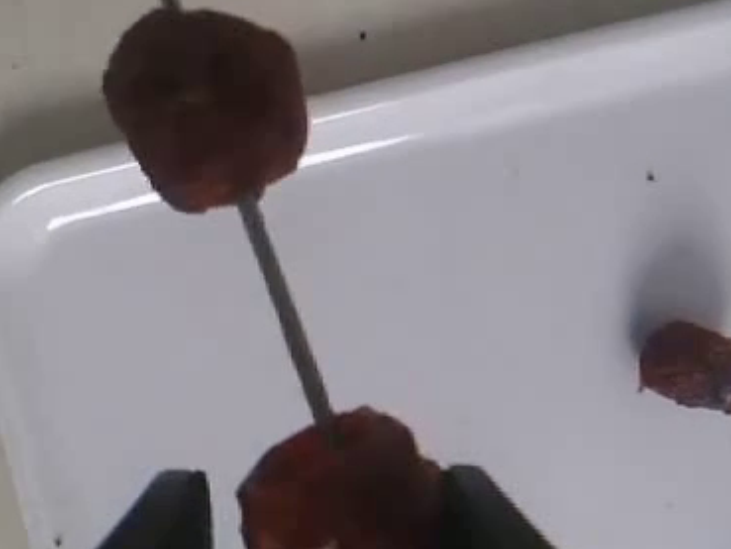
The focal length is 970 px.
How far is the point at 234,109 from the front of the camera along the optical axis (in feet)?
0.385

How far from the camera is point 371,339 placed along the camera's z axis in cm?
26.8

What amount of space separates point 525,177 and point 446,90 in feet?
0.107

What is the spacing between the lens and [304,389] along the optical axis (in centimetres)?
25.9

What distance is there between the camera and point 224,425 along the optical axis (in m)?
0.268

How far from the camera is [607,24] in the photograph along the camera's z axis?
262 mm

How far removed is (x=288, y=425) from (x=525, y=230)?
0.084 metres

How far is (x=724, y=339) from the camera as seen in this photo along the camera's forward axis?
0.834 ft

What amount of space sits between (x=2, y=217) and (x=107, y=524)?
0.090m

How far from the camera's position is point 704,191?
0.882 ft

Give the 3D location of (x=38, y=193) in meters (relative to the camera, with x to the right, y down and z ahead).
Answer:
(-0.085, -0.021, 0.250)

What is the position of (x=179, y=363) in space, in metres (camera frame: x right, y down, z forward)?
(-0.051, 0.024, 0.265)

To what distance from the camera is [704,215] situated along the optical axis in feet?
0.885

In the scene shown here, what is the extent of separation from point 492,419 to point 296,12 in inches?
4.82

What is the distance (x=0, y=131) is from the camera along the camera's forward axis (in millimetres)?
255

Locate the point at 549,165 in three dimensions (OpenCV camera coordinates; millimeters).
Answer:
(49, -29, 265)

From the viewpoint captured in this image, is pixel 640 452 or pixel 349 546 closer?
pixel 349 546

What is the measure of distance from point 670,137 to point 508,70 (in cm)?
4.9

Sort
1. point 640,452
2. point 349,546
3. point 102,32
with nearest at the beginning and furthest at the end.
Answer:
point 349,546, point 102,32, point 640,452

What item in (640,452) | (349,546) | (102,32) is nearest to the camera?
(349,546)

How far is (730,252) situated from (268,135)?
0.617ft

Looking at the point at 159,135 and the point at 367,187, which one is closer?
the point at 159,135
